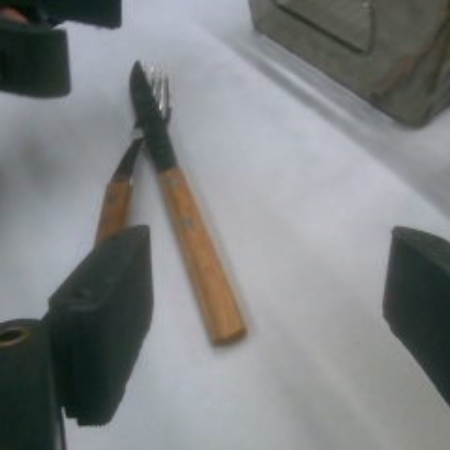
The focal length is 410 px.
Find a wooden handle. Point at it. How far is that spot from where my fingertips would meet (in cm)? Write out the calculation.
Where the fingertips would meet: pixel (264, 249), depth ~ 11.2 cm
Wooden handle: pixel (225, 325), depth ~ 17.4 cm
Forward = object depth - fingertip depth = 17.4 - 11.2 = 6.2 cm
Right of the fingertips ~ -1.1 cm
Down from the fingertips ~ 3.6 cm
Total distance = sqrt(forward**2 + right**2 + down**2) = sqrt(6.2**2 + (-1.1)**2 + 3.6**2) = 7.3 cm
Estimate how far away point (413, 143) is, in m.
0.216
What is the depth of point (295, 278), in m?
0.190
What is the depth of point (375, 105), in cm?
23.1
